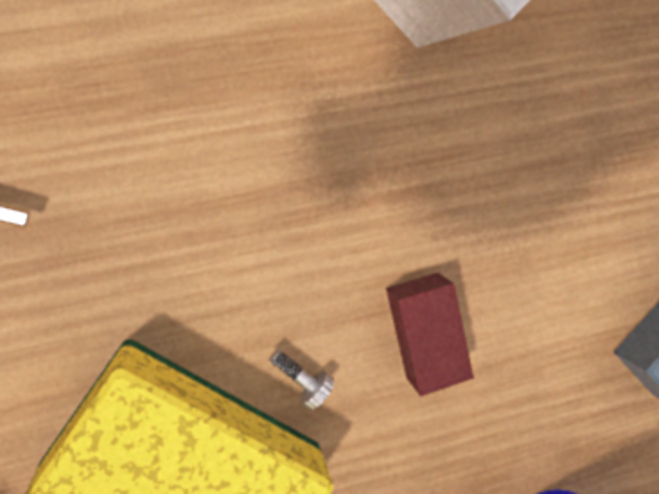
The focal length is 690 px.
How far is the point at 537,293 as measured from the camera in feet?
0.925

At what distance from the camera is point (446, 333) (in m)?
0.257

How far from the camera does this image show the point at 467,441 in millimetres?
289

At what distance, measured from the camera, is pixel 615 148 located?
0.905ft

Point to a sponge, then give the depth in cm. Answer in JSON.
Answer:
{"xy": [180, 478], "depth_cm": 23.4}

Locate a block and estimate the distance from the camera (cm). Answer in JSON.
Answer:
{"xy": [430, 333], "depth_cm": 25.6}

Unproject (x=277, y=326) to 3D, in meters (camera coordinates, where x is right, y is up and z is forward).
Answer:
(-0.019, -0.029, 0.265)

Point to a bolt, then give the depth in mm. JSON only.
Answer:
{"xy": [304, 379], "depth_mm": 260}

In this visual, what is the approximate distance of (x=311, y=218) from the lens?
0.259 m

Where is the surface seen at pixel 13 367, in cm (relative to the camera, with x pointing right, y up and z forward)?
(-10.8, -4.1, 25.1)

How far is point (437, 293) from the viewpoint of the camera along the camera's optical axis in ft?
0.833

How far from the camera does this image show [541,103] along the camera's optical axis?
267 millimetres

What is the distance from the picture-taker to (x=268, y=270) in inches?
10.23
